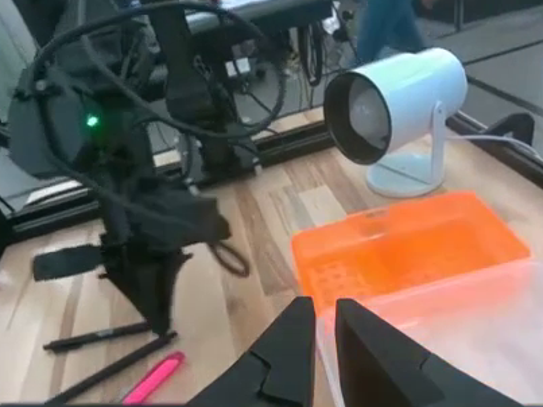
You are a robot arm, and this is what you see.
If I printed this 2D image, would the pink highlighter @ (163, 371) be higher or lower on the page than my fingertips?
The pink highlighter @ (163, 371) is lower in the 2D image.
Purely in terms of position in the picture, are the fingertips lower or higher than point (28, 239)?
In the picture, the fingertips appear lower than point (28, 239).
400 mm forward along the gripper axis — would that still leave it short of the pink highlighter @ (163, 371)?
no
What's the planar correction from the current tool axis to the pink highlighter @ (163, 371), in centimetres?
Move the gripper 12.5 cm left and 20.8 cm down.
